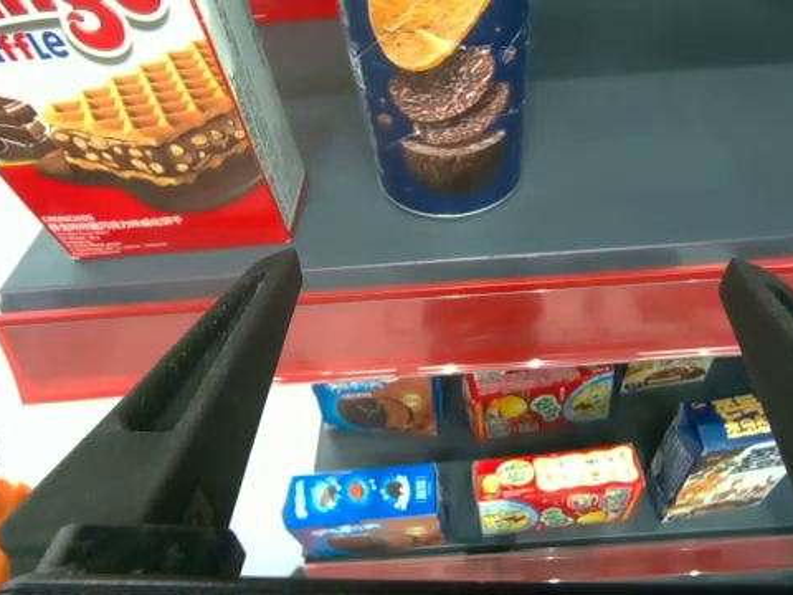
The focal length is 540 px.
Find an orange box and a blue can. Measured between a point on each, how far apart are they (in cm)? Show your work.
Orange box: pixel (569, 488), depth ≈ 47.1 cm
Blue can: pixel (436, 48), depth ≈ 18.3 cm
Offset across the image ≈ 26.6 cm
Depth offset = 47.1 - 18.3 = 28.8 cm
Distance = √(offset across the image² + depth offset²) = √(26.6² + 28.8²) = 39.2 cm
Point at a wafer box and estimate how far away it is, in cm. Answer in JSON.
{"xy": [113, 101], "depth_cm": 18.3}
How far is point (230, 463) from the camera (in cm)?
9.2
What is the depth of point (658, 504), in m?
0.522
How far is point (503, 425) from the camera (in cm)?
57.1
